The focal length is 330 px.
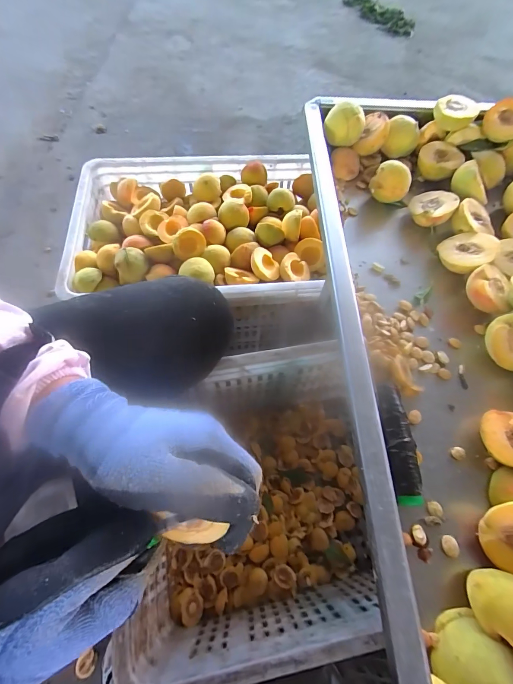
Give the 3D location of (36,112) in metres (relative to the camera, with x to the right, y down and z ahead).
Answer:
(-0.881, -0.916, 1.327)

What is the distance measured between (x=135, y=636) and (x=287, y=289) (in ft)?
1.635

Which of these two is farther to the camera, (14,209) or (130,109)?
(130,109)

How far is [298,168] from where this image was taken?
2.455ft

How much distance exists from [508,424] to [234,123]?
4.396 ft

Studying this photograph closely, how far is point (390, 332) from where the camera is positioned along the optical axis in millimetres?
374

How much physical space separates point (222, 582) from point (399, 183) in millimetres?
651

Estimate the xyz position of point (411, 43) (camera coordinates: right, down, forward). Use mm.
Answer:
(757, -1456, 1619)

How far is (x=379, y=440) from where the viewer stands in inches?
10.72

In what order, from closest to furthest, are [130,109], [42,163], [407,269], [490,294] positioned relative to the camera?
[490,294]
[407,269]
[42,163]
[130,109]

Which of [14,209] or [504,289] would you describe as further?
[14,209]

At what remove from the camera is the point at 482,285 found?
0.376m

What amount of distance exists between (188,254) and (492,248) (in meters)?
0.459

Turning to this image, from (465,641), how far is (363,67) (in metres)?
1.928

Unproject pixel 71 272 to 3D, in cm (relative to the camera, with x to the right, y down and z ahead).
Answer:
(-32.2, -12.0, 57.6)

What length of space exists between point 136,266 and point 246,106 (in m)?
1.081

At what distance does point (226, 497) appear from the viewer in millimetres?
184

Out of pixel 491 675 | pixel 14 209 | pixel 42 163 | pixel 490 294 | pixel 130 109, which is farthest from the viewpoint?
pixel 130 109

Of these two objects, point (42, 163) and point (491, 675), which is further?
point (42, 163)

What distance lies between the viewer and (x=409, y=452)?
0.971ft

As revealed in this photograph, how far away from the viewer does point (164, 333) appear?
0.425 metres

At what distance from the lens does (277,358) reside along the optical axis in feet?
1.669

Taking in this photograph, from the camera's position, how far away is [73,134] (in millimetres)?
1194
